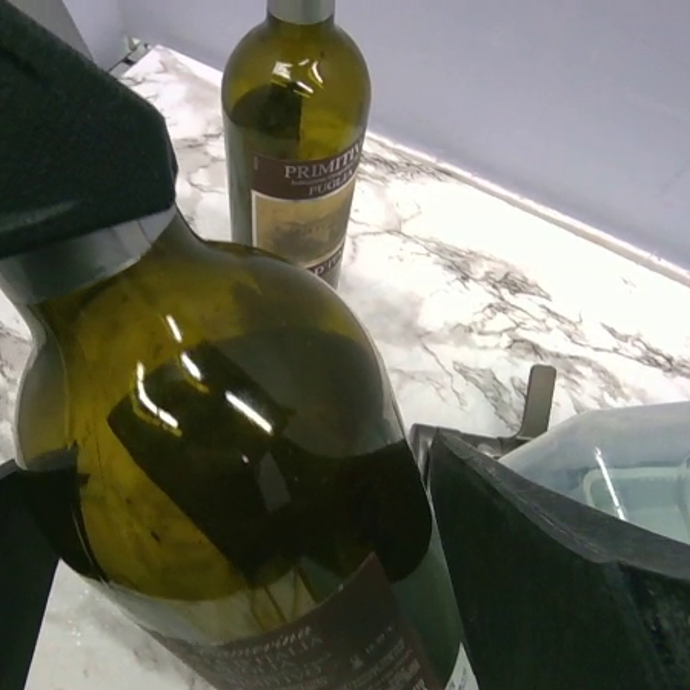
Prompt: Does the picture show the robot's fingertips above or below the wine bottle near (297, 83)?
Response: Below

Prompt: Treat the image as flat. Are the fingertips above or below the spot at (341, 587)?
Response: Above

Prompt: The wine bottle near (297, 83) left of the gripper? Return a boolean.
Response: False

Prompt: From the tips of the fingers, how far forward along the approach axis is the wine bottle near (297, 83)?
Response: 7.4 inches

